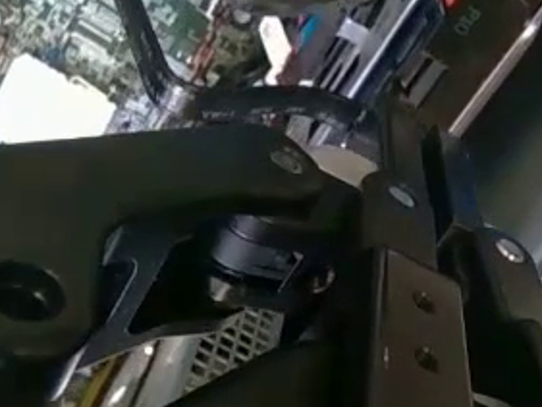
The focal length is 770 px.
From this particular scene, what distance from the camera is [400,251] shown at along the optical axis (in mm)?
104

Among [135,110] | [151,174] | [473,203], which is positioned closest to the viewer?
[151,174]

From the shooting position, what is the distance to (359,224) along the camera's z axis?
0.108 meters

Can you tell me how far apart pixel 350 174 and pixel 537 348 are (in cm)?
4.5

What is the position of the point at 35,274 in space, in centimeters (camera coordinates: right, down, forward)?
(-2.3, 0.7, 7.9)

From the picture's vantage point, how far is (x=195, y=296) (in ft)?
0.357

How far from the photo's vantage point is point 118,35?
0.326 metres

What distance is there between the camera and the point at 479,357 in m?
0.107

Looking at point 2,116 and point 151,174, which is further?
point 2,116

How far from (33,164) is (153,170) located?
15mm

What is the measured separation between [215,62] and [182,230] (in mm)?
235

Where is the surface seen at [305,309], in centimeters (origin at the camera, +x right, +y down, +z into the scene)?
(0.5, 1.6, 11.4)

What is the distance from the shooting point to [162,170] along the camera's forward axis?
0.330 feet

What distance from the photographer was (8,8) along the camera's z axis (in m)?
0.327

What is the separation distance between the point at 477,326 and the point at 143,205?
0.168ft

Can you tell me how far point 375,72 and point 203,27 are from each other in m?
0.146

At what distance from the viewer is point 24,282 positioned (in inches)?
3.11

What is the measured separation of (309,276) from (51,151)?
1.61 inches

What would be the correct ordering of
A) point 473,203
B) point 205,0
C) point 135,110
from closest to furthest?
point 473,203 < point 205,0 < point 135,110

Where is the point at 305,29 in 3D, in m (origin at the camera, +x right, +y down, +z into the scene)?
(0.012, -0.058, 0.257)

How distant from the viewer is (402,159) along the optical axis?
0.136 meters
